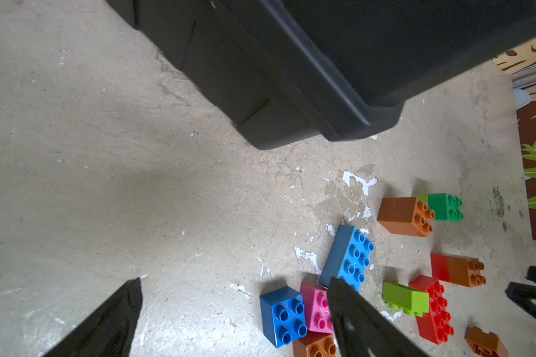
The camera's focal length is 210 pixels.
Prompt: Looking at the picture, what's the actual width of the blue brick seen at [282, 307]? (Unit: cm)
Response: Approximately 3.5 cm.

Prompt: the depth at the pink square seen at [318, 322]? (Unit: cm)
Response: It's about 18.1 cm away.

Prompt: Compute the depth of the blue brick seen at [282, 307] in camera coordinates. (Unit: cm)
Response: I'd estimate 17.3 cm.

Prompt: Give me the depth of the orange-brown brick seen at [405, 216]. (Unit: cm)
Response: I'd estimate 23.8 cm.

